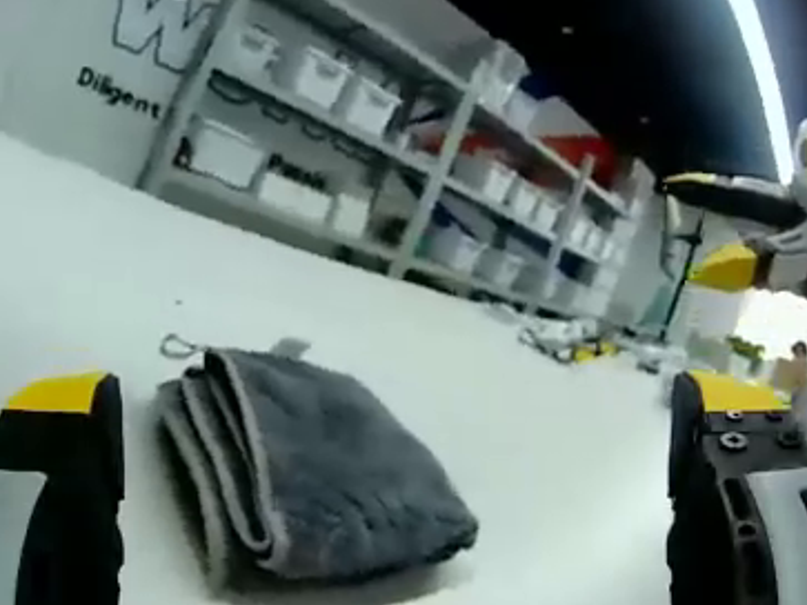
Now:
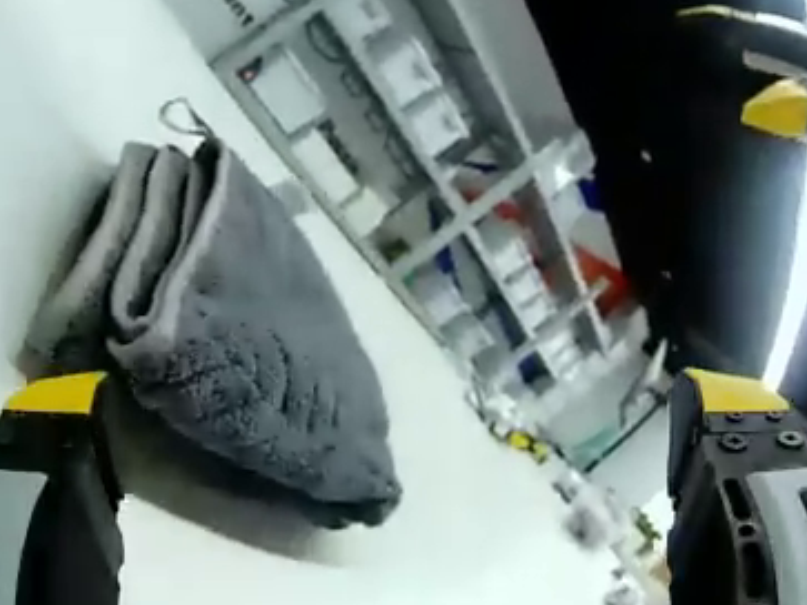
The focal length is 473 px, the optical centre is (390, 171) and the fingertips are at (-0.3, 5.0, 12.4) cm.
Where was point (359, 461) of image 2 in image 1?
[435, 520]
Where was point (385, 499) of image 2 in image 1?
[467, 531]
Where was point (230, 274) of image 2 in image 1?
[294, 467]
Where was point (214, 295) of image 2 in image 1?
[294, 493]
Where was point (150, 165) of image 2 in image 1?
[186, 409]
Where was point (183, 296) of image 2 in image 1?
[274, 508]
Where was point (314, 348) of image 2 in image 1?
[372, 474]
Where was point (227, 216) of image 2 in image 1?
[262, 421]
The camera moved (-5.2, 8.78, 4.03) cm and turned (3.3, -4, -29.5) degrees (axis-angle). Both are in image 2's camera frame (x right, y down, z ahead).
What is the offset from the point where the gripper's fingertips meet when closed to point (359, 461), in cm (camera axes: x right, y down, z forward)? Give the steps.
Match in image 1: (435, 520)
Lens distortion: too large to triangulate
Depth ≈ 16.4 cm
Right of the camera ≈ -1.2 cm
Down from the camera ≈ 11.7 cm
From the fingertips = (right, down, depth) - fingertips = (-1.2, 11.7, 16.4) - (-0.3, 5.0, 12.4) = (-0.9, 6.7, 4.0) cm
Between the fingers? no
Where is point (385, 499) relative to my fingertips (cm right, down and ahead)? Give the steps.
Match in image 1: (467, 531)
Lens distortion: too large to triangulate
Depth ≈ 16.6 cm
Right of the camera ≈ -0.2 cm
Down from the camera ≈ 13.9 cm
From the fingertips = (right, down, depth) - fingertips = (-0.2, 13.9, 16.6) - (-0.3, 5.0, 12.4) = (0.1, 8.9, 4.2) cm
Between the fingers? no
